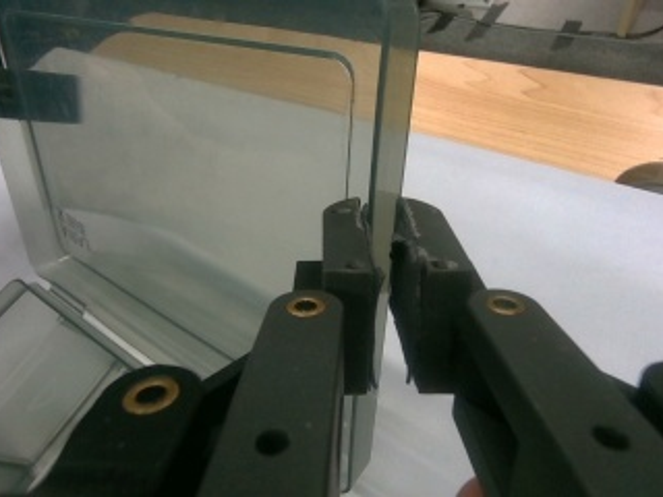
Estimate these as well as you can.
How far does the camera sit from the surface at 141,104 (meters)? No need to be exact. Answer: 0.18 meters
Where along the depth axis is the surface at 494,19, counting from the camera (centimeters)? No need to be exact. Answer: 142 centimeters
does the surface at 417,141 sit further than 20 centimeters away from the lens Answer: yes
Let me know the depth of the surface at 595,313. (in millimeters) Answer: 180 millimeters
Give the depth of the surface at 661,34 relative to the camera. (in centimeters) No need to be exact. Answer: 121 centimeters
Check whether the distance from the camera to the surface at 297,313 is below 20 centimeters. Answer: yes
